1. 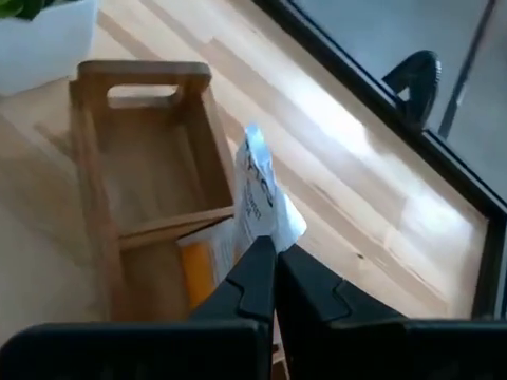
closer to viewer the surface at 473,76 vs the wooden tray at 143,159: The wooden tray at 143,159
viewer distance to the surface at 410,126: 0.331 meters
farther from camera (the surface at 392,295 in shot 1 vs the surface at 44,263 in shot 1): The surface at 392,295 in shot 1
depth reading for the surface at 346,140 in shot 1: 0.312 meters
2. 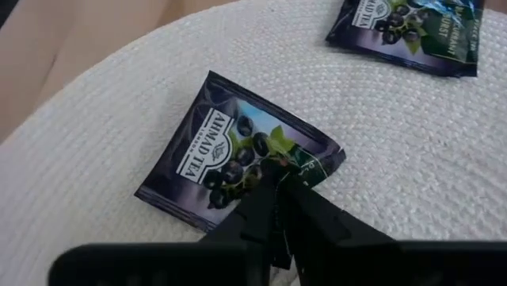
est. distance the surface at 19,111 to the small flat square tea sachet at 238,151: 0.098 meters
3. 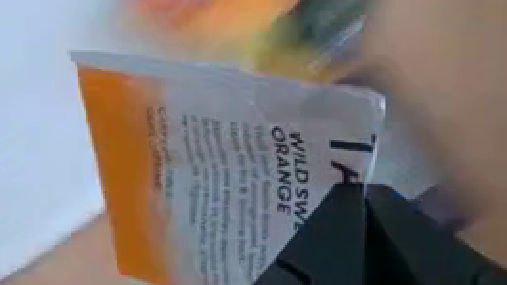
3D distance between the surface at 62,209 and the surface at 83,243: 0.013 meters
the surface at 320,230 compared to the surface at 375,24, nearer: The surface at 320,230
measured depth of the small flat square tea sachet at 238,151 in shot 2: 0.096 meters
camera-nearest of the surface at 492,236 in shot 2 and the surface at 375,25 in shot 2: The surface at 492,236 in shot 2
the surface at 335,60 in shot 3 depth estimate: 0.216 meters
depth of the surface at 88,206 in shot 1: 0.184 meters
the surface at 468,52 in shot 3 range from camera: 0.217 meters
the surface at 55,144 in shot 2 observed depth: 0.102 meters
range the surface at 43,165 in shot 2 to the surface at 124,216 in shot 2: 0.040 meters
